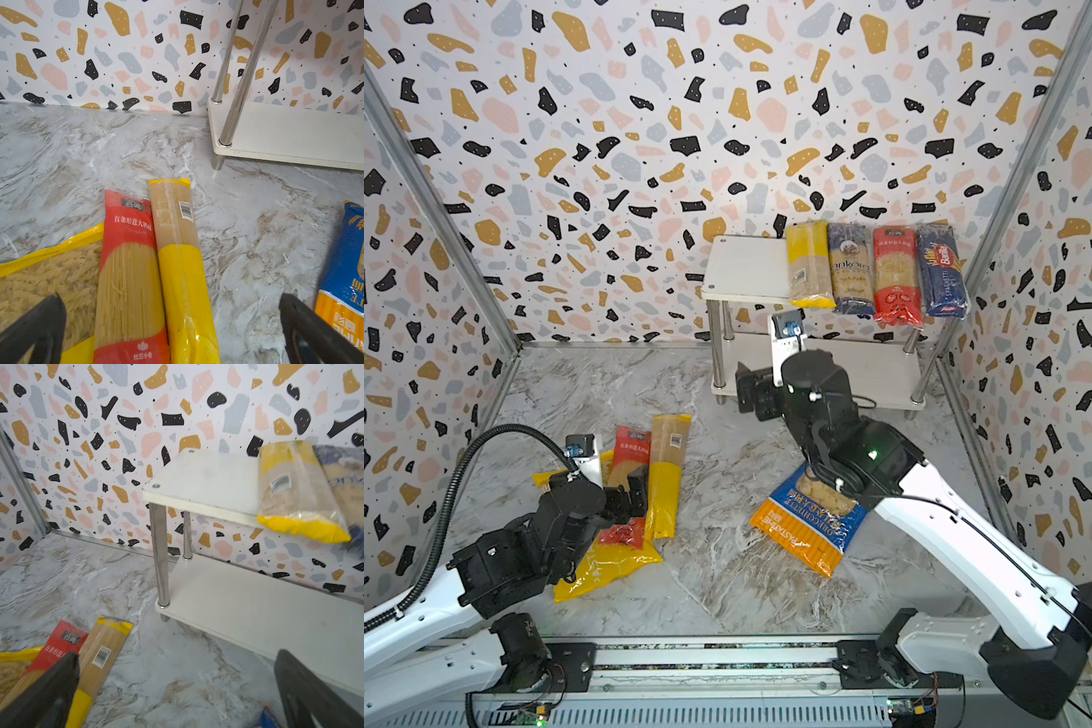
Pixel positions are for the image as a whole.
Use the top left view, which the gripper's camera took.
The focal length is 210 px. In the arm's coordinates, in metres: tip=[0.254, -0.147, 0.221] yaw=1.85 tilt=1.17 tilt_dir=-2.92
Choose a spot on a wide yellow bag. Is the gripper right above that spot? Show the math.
Wide yellow bag: pixel (41, 278)
Where the gripper would land: (154, 350)
Offset right in the image ≈ -0.142 m
Offset up in the image ≈ 0.069 m
Image right, in the arm's axes = (cos(yaw), sin(yaw)) = (cos(1.85), sin(1.85)) = (-0.276, 0.961)
Image up, in the arm's axes = (-sin(yaw), cos(yaw)) = (-0.961, -0.276)
Move = offset right · image right + offset up · image up = -0.142 · (-0.276, 0.961) + 0.069 · (-0.961, -0.276) = (-0.027, -0.156) m
New position = tip + move = (0.254, -0.147) + (-0.027, -0.156) = (0.227, -0.303) m
Length of the move = √((-0.027)² + (-0.156)²) = 0.158 m
Lined up (within 0.02 m)? 0.158 ≥ 0.02, so no
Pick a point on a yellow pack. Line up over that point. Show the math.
Yellow pack: pixel (181, 237)
Where the gripper would land: (154, 350)
Offset right in the image ≈ 0.032 m
Offset up in the image ≈ 0.128 m
Image right, in the arm's axes = (cos(yaw), sin(yaw)) = (cos(1.85), sin(1.85)) = (-0.276, 0.961)
Image up, in the arm's axes = (-sin(yaw), cos(yaw)) = (-0.961, -0.276)
Move = offset right · image right + offset up · image up = 0.032 · (-0.276, 0.961) + 0.128 · (-0.961, -0.276) = (-0.132, -0.005) m
New position = tip + move = (0.254, -0.147) + (-0.132, -0.005) = (0.122, -0.152) m
Length of the move = √((-0.132)² + (-0.005)²) = 0.132 m
Lined up to begin with (within 0.02 m)? 0.132 ≥ 0.02, so no
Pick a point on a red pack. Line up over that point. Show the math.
Red pack: pixel (128, 269)
Where the gripper would land: (154, 350)
Offset right in the image ≈ -0.037 m
Offset up in the image ≈ 0.078 m
Image right, in the arm's axes = (cos(yaw), sin(yaw)) = (cos(1.85), sin(1.85)) = (-0.276, 0.961)
Image up, in the arm's axes = (-sin(yaw), cos(yaw)) = (-0.961, -0.276)
Move = offset right · image right + offset up · image up = -0.037 · (-0.276, 0.961) + 0.078 · (-0.961, -0.276) = (-0.065, -0.057) m
New position = tip + move = (0.254, -0.147) + (-0.065, -0.057) = (0.189, -0.204) m
Length of the move = √((-0.065)² + (-0.057)²) = 0.086 m
Lined up to begin with (within 0.02 m)? 0.086 ≥ 0.02, so no
